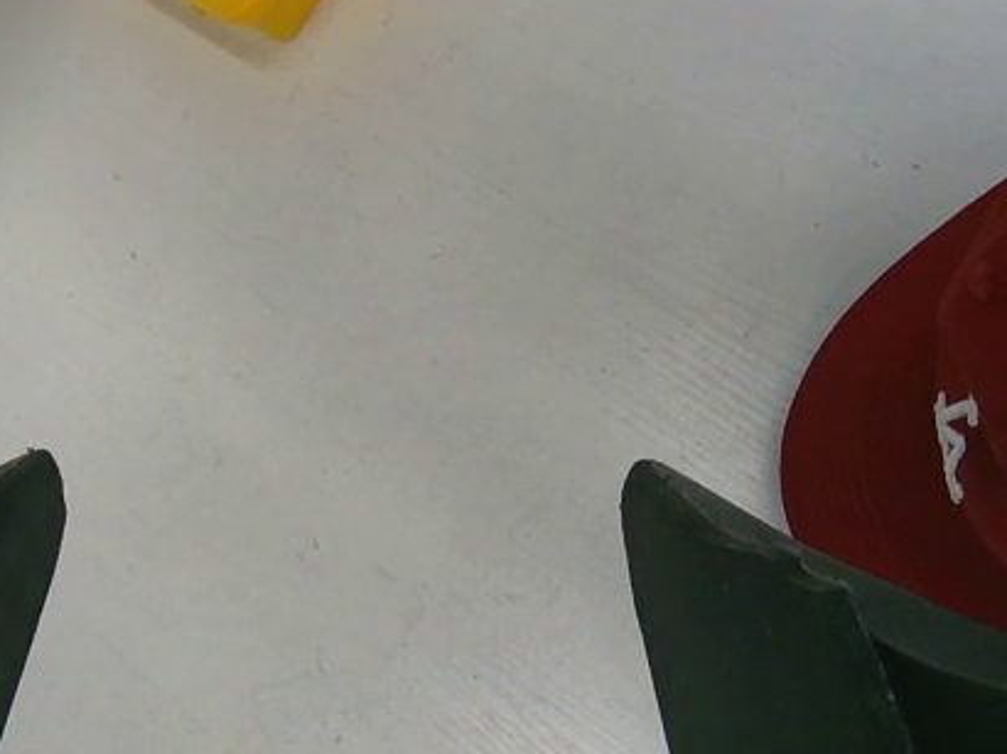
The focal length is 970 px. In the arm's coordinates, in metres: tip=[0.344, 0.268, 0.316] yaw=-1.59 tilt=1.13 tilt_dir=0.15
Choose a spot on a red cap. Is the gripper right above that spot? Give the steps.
Red cap: pixel (976, 435)
Spot straight below the gripper: (586, 547)
Error right in the image ≈ 0.119 m
Error up in the image ≈ 0.022 m
Image right, in the arm's axes = (cos(yaw), sin(yaw)) = (cos(-1.59), sin(-1.59)) = (-0.019, -1.000)
Image up, in the arm's axes = (-sin(yaw), cos(yaw)) = (1.000, -0.019)
Move = error right × image right + error up × image up = 0.119 × (-0.019, -1.000) + 0.022 × (1.000, -0.019) = (0.020, -0.119) m
Goal = tip + move = (0.344, 0.268) + (0.020, -0.119) = (0.364, 0.149) m
Length of the move = √(0.020² + (-0.119)²) = 0.121 m
Lined up (within 0.02 m)? 0.121 ≥ 0.02, so no
